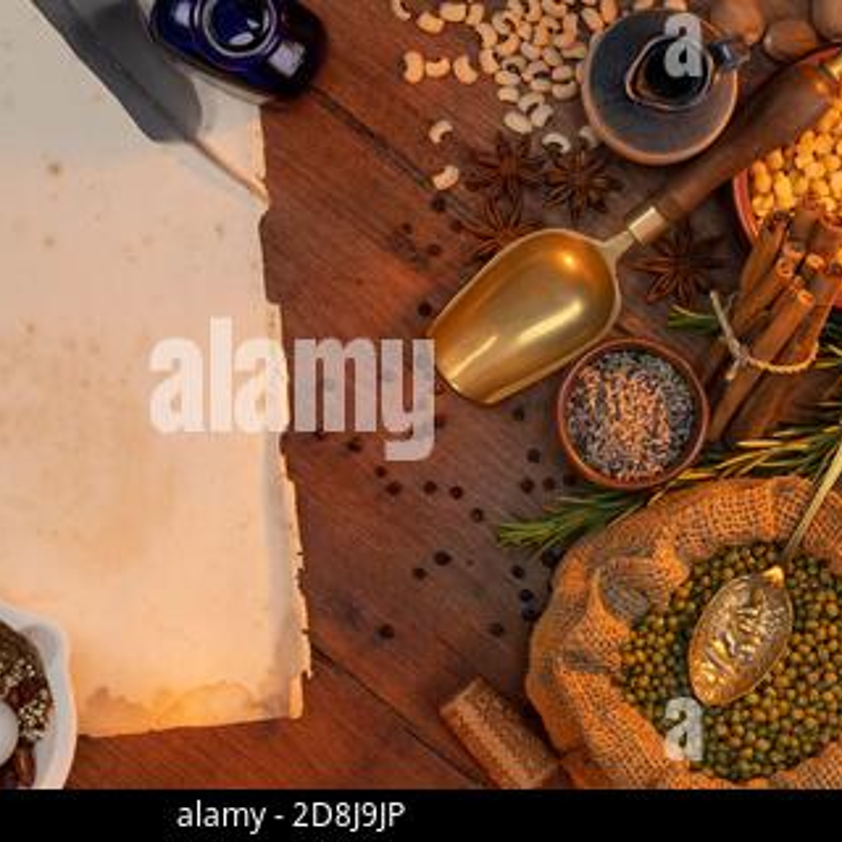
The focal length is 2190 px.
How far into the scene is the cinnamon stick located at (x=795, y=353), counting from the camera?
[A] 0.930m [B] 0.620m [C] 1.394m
A

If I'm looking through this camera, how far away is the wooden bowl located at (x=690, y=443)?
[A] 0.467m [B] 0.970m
B

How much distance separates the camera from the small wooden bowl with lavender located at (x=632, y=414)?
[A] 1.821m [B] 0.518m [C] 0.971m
C

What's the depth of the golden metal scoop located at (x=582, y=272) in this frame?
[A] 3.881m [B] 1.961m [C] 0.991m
C

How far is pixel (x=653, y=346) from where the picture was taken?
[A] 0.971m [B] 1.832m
A

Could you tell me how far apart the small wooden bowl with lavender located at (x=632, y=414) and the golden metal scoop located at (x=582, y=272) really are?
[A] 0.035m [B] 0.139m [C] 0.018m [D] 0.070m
D

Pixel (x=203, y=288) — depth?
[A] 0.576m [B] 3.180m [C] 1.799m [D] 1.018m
D

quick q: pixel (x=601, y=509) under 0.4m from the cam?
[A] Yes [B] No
B

